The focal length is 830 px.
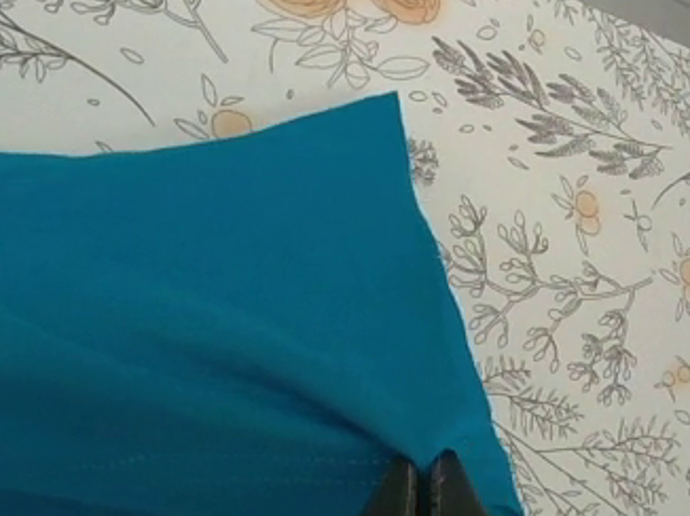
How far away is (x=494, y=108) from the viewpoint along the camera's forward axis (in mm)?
316

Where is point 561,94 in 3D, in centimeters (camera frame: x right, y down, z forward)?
(8.6, -6.4, 32.9)

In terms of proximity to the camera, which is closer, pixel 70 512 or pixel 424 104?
pixel 70 512

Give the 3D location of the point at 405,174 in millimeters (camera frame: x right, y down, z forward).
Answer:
(21, -27, 284)

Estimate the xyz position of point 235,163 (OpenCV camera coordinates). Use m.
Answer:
(-0.032, -0.028, 0.262)

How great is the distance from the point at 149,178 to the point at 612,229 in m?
0.179

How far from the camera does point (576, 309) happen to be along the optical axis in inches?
12.21

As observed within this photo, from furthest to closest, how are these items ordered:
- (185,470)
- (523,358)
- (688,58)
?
(688,58), (523,358), (185,470)

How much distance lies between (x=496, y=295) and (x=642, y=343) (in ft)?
0.225

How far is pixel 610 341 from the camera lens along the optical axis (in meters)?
0.313

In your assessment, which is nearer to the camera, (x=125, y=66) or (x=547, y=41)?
(x=125, y=66)

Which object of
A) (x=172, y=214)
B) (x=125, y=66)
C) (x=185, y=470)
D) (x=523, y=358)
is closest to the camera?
(x=185, y=470)

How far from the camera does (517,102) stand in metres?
0.321

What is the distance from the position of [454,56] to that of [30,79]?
0.473ft

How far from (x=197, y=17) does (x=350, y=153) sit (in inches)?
2.50

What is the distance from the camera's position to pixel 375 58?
0.302 m

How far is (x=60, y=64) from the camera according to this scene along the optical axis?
262 millimetres

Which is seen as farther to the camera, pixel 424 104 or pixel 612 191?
pixel 612 191

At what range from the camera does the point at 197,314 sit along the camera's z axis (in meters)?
0.231

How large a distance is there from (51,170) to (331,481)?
0.380ft

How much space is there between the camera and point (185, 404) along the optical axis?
225 mm

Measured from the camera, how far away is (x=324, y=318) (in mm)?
246
